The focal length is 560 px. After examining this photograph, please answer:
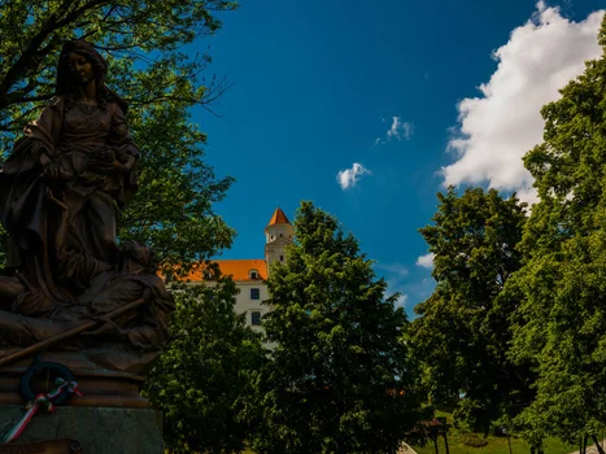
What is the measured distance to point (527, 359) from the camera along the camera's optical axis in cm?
2211

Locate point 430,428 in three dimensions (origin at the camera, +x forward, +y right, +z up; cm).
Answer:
(2003, 453, -720)

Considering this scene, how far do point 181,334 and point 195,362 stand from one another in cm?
171

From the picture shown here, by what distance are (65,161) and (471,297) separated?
22.1 meters

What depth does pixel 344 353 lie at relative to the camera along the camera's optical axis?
19338 mm

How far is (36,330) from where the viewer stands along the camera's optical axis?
501 cm

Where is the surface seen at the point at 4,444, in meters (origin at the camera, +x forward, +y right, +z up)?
(3.87, -2.11, -1.54)

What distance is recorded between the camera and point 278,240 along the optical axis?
78.7 m

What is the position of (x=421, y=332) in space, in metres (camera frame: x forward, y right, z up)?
(25.01, 5.25, -4.71)

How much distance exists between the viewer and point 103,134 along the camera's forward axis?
21.2ft

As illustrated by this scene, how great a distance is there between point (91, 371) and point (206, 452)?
21.0m

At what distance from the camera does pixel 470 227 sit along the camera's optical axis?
27067 mm

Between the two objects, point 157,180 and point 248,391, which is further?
point 248,391

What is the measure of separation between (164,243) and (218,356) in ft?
27.7

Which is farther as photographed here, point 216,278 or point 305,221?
point 305,221

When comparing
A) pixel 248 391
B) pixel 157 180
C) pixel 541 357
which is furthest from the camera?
pixel 248 391

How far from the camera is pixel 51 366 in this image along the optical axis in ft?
15.7

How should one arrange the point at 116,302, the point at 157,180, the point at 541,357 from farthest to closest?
the point at 541,357
the point at 157,180
the point at 116,302

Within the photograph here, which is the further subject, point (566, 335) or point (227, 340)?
point (227, 340)

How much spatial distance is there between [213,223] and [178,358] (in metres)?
6.67

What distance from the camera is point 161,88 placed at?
1431 cm

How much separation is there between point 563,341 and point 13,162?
602 inches

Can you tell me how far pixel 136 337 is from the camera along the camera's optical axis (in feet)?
18.0
